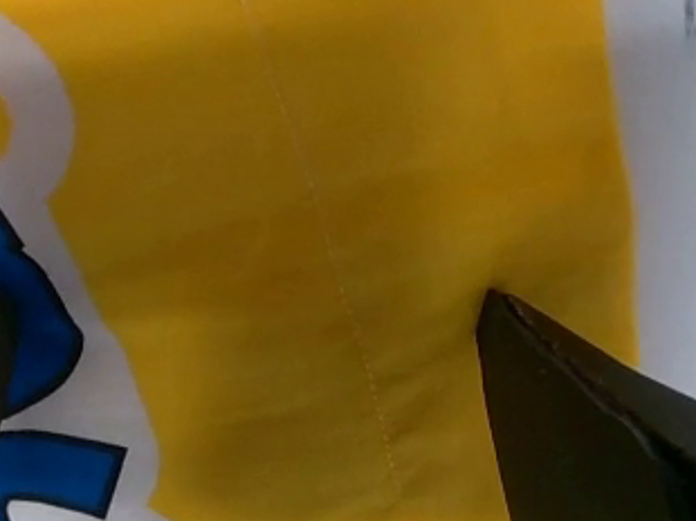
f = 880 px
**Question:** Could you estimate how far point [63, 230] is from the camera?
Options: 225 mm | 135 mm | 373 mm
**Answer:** 135 mm

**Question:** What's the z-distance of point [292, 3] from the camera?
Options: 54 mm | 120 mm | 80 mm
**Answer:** 120 mm

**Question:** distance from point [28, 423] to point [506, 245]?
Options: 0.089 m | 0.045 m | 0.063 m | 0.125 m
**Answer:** 0.089 m

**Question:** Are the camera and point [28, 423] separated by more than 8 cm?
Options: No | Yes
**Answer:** Yes

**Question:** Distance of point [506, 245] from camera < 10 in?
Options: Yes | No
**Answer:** Yes

